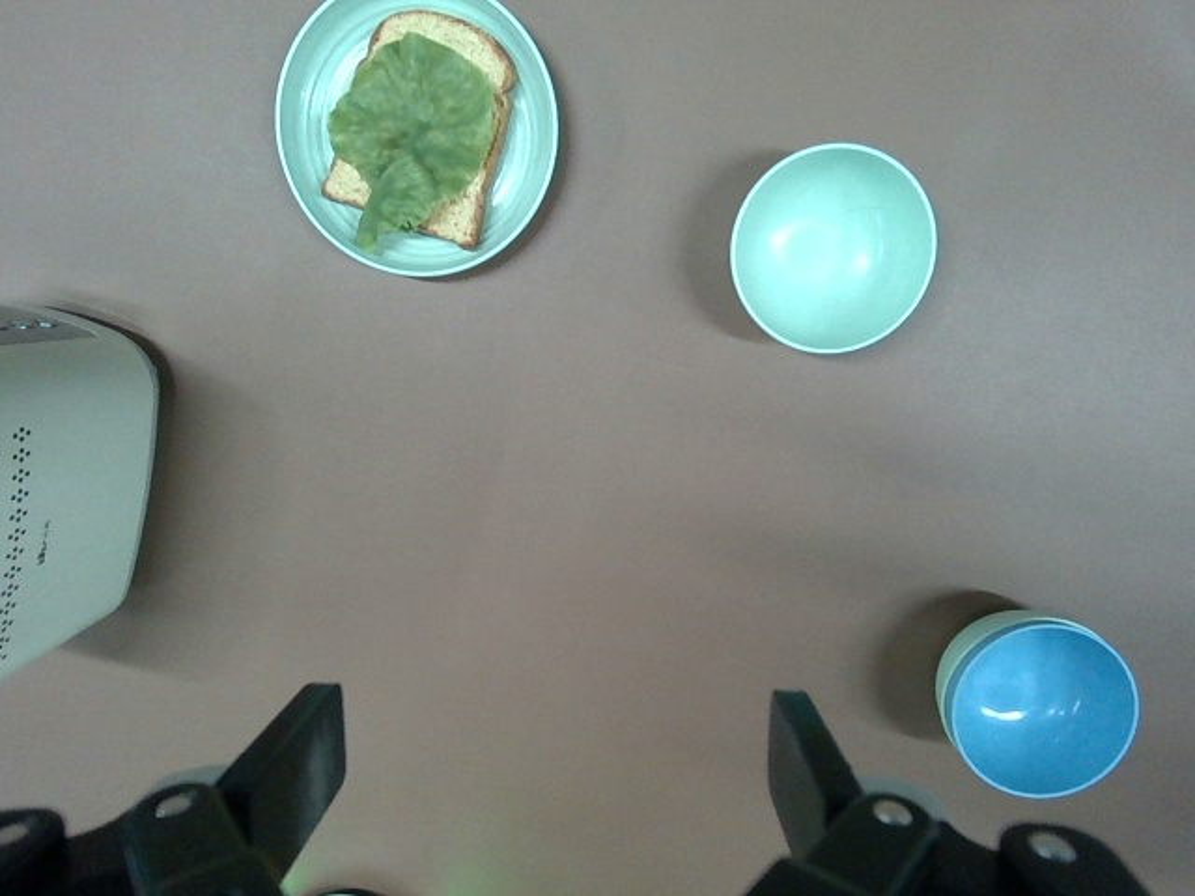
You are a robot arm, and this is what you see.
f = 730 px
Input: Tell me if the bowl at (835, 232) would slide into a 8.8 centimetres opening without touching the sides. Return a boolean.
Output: False
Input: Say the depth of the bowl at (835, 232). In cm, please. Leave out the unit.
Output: 51.8
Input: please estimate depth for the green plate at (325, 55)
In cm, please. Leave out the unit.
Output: 50.5
